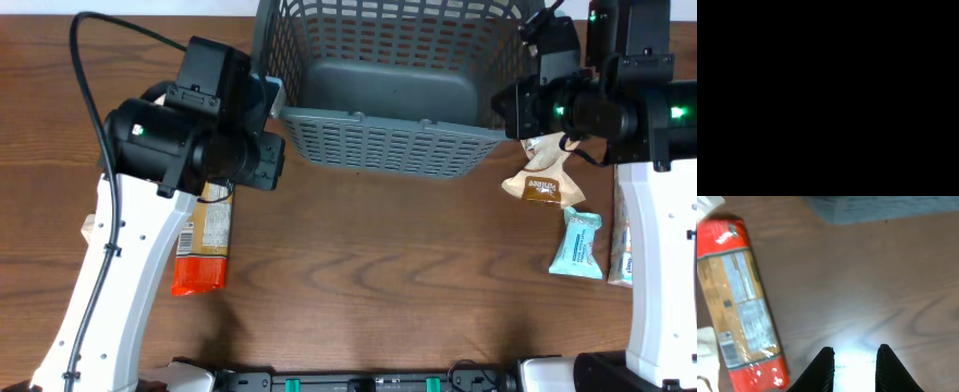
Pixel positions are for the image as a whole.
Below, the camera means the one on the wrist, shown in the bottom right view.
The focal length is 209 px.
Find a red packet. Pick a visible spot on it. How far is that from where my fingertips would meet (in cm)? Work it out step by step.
Where the fingertips would meet: pixel (847, 357), depth ≈ 9.5 cm
Red packet: pixel (738, 303), depth ≈ 32.3 cm
Forward = object depth − fingertip depth = 32.3 − 9.5 = 22.8 cm
Right of the fingertips ≈ -17.3 cm
Down from the fingertips ≈ -0.3 cm
Total distance = √(forward² + right² + down²) = √(22.8² + (-17.3)² + (-0.3)²) = 28.6 cm
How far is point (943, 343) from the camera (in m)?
0.401
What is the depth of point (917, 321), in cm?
39.2
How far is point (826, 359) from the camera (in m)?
0.081
